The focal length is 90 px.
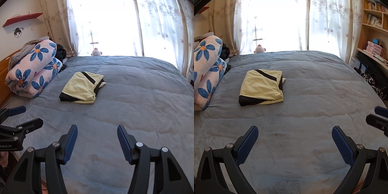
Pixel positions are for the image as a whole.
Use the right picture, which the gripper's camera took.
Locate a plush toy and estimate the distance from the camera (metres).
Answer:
[260,49], 1.174 metres

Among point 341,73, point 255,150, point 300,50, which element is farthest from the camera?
point 300,50

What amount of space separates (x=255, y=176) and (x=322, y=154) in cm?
27.4

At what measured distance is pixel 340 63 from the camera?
0.981 metres

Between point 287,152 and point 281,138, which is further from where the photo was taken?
point 281,138

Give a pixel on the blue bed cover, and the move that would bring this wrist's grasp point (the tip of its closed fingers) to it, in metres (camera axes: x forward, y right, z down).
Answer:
(309,92), offset (0.448, 0.115, -0.068)

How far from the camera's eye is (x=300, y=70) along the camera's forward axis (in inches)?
30.11

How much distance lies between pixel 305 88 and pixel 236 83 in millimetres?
537

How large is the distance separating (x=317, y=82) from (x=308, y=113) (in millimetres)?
294

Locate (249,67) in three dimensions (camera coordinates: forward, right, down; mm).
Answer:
(804, -410, -287)

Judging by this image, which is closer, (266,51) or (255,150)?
(255,150)

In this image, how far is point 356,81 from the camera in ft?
2.370

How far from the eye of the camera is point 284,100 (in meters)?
0.524

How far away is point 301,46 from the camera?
120.8 centimetres

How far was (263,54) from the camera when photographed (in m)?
1.091

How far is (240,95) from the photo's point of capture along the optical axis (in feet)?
1.597

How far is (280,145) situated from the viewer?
331 millimetres

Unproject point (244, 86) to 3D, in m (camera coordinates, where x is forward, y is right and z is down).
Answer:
(0.533, -0.295, -0.068)

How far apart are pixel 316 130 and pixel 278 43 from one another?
1275 millimetres
